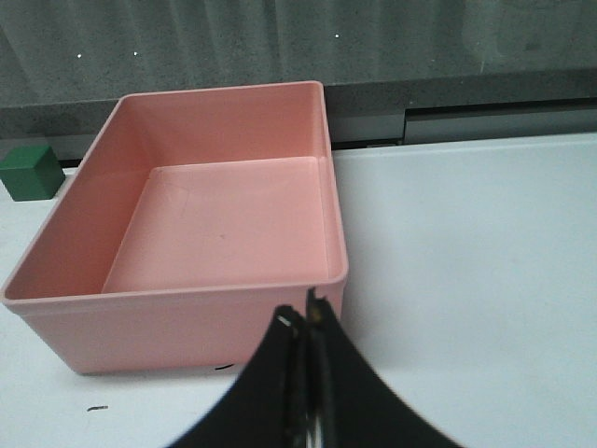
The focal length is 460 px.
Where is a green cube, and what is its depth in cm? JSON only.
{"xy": [32, 175], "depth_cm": 54.4}
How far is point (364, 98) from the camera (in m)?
0.559
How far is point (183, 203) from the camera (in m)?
0.537
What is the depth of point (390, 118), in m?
0.587
